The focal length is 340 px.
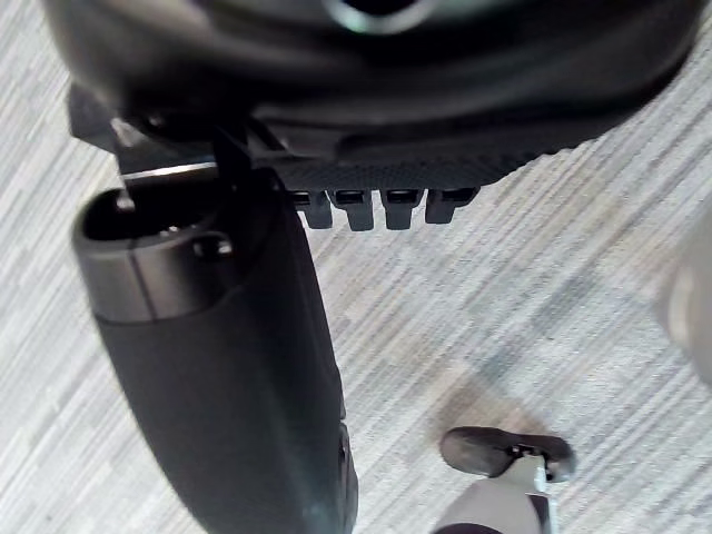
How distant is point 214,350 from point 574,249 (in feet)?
1.923

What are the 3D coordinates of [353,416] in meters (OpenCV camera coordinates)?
(-0.017, 0.260, 0.603)

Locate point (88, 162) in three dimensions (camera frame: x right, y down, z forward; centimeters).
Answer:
(-79.1, -31.4, 96.2)

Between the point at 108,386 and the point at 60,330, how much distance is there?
0.839 ft

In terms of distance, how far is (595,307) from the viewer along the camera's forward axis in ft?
1.679

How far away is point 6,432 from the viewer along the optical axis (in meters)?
0.940

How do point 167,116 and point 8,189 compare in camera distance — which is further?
point 8,189

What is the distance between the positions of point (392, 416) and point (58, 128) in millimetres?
1329

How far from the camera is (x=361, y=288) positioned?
61.8 centimetres

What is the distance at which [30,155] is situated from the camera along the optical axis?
1.098 meters

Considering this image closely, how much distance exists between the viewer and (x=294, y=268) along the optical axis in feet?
0.216

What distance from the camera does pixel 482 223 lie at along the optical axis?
0.565 meters

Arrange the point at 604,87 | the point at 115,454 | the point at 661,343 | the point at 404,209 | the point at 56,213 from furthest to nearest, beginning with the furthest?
1. the point at 56,213
2. the point at 115,454
3. the point at 661,343
4. the point at 404,209
5. the point at 604,87

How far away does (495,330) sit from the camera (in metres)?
0.547

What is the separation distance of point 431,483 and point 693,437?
1.292 ft

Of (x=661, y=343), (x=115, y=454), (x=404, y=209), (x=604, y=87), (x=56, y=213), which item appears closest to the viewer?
(x=604, y=87)

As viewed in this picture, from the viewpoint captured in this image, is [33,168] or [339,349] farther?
[33,168]

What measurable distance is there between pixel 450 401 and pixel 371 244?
0.992ft

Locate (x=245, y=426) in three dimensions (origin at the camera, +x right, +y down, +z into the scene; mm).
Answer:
(-21, 28, 61)

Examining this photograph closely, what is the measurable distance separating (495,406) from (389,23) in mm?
596

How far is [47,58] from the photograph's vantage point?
115.6cm

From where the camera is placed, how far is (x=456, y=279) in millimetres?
568

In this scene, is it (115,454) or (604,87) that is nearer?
(604,87)
